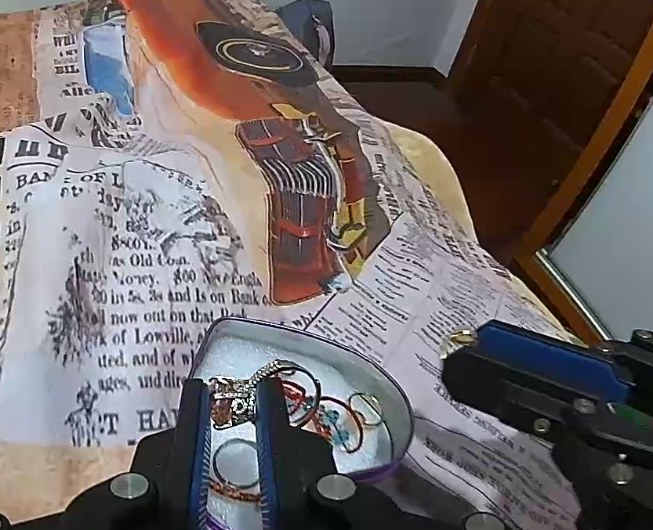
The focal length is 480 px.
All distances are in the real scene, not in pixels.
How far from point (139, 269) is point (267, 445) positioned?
16.2cm

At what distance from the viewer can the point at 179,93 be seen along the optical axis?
1.483ft

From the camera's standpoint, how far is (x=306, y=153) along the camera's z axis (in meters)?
0.38

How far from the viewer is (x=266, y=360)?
8.21 inches

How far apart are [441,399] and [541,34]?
1842mm

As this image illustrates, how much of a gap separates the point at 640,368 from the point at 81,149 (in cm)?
30.3

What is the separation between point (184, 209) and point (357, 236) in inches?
4.81

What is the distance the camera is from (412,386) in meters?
0.24

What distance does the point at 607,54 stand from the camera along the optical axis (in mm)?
1400

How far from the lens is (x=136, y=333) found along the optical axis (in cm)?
20.8

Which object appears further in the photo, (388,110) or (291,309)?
(388,110)

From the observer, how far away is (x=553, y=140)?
1.69m

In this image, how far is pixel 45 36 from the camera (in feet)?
1.58

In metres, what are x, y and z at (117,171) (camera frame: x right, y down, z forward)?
(-0.114, -0.053, 0.244)

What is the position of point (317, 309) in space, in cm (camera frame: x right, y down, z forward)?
(-0.5, 2.4, 26.3)

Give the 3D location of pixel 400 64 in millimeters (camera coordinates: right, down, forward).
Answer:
(350, -862, 1958)

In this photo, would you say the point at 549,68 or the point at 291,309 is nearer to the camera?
the point at 291,309

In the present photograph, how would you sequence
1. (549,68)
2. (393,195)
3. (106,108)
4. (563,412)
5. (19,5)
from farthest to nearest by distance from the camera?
(549,68)
(19,5)
(106,108)
(393,195)
(563,412)

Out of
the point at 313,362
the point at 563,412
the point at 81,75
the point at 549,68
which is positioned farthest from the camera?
the point at 549,68

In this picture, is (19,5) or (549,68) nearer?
(19,5)

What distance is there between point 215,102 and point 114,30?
0.20m

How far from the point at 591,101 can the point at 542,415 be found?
70.62 inches

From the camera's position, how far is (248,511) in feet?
0.52
